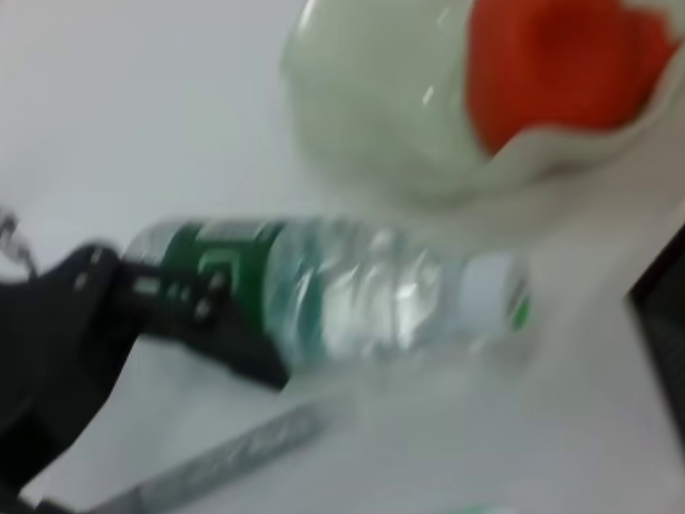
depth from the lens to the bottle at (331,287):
0.412m.
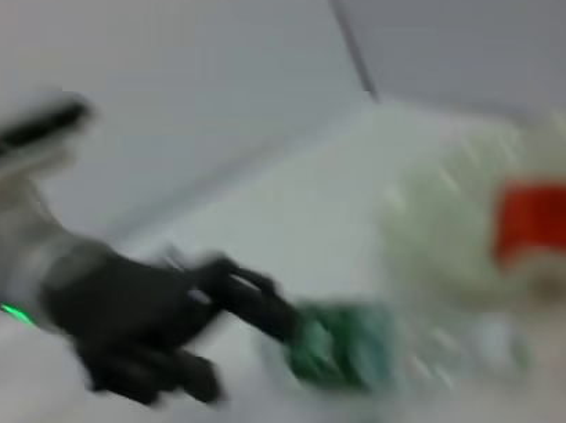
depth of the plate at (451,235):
0.630m.
